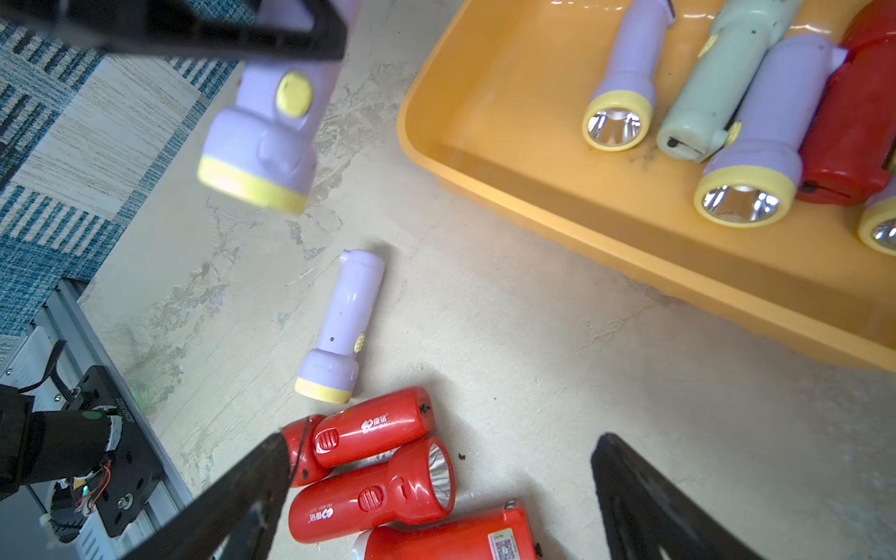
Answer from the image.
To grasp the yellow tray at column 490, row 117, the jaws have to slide right.
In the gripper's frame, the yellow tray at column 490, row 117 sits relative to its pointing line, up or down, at 80 millimeters up.
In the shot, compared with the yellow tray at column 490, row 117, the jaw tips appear lower.
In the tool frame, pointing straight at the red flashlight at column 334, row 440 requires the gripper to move down.
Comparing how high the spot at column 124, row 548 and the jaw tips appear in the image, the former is lower.
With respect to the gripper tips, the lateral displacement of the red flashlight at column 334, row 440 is 81 millimeters to the left.
